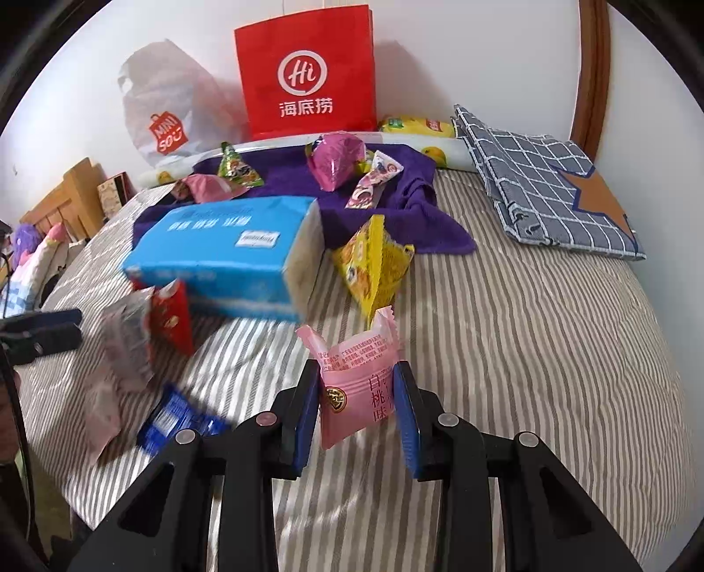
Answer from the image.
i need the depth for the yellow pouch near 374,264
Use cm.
It's roughly 15.9 centimetres from the lens.

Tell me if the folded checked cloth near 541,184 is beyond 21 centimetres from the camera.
yes

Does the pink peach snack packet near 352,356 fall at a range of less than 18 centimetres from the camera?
yes

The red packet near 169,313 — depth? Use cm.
About 15.5 centimetres from the camera.

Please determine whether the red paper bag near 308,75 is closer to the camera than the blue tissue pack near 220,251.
no

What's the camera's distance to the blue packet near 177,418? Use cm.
Around 12.1 centimetres.

